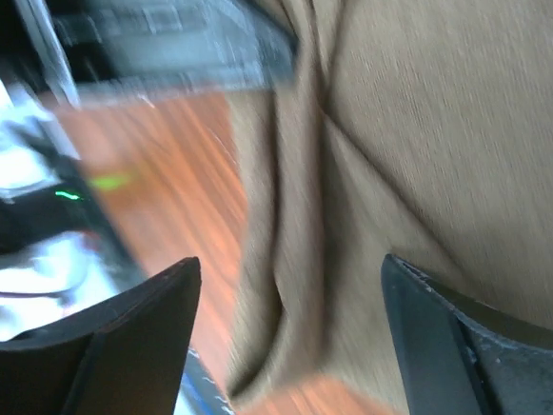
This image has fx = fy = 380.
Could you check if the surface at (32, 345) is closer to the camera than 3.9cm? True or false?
false
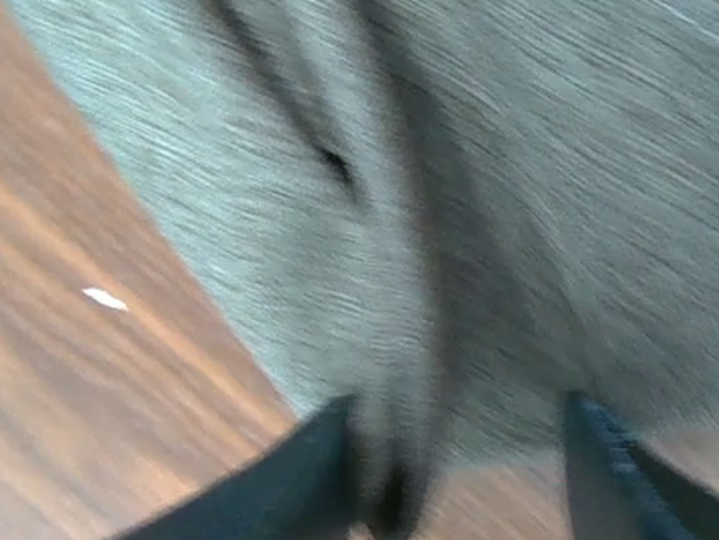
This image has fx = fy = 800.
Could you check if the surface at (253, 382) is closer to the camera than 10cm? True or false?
false
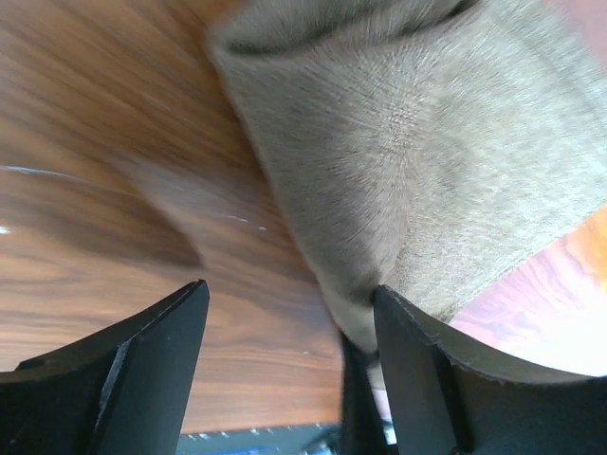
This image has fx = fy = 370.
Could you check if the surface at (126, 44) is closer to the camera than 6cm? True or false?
false
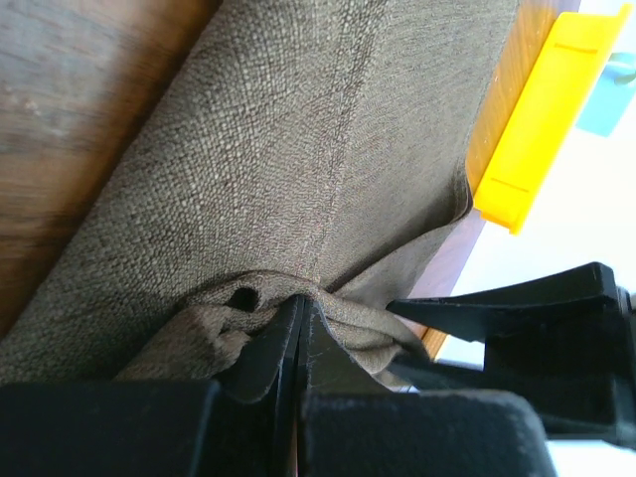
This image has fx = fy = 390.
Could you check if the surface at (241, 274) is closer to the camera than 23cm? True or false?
true
